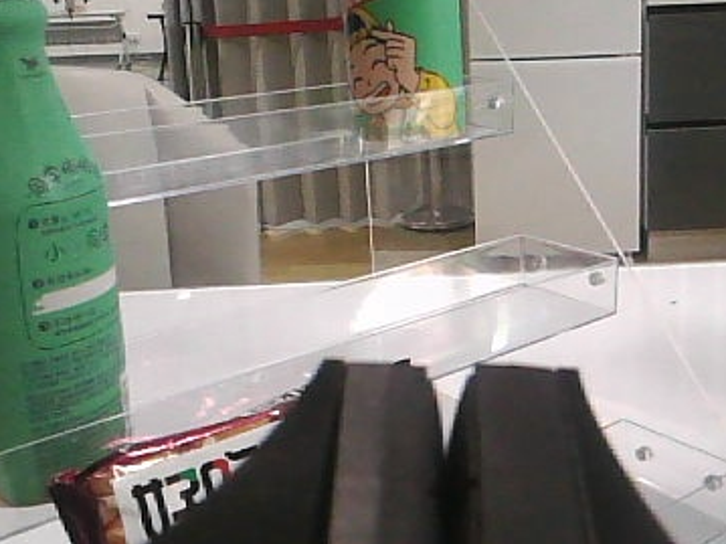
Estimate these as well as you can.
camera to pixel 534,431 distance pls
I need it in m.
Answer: I'd say 0.096 m.
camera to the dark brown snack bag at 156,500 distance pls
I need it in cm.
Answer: Roughly 34.8 cm from the viewpoint.
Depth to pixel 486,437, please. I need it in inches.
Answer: 3.7 in or so.
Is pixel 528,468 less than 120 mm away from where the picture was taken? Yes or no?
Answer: yes
